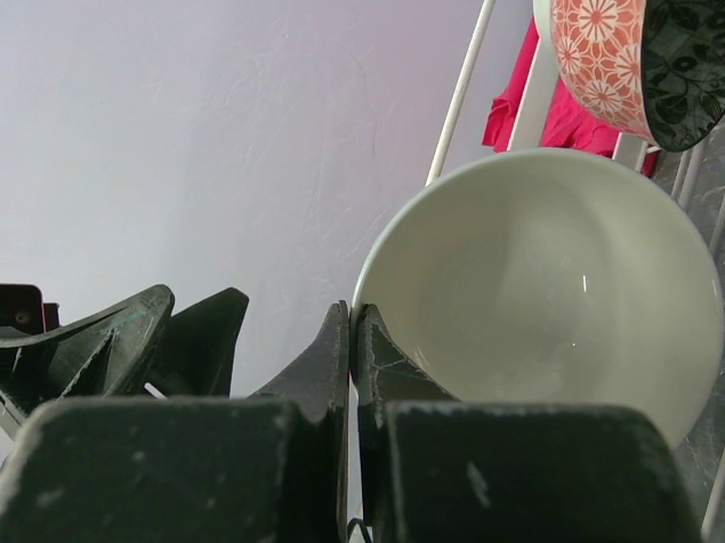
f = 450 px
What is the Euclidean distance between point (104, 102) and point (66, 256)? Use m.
0.206 m

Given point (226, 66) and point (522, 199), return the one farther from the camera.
point (226, 66)

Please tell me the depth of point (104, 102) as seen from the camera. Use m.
0.561 m

